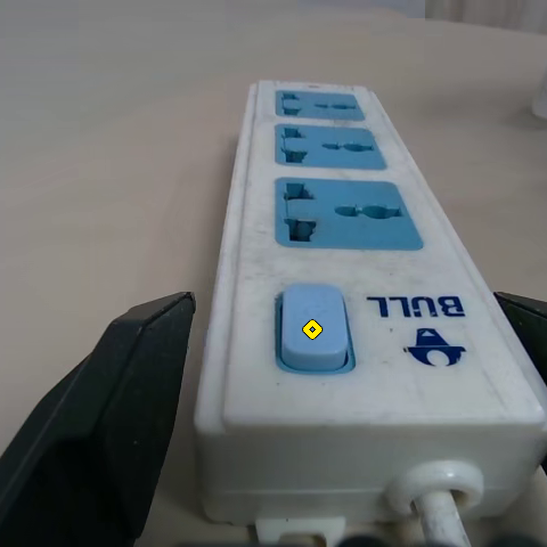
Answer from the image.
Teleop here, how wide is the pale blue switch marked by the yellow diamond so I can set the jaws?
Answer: 1.1 cm
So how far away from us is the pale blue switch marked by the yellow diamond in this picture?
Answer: 7.5 cm
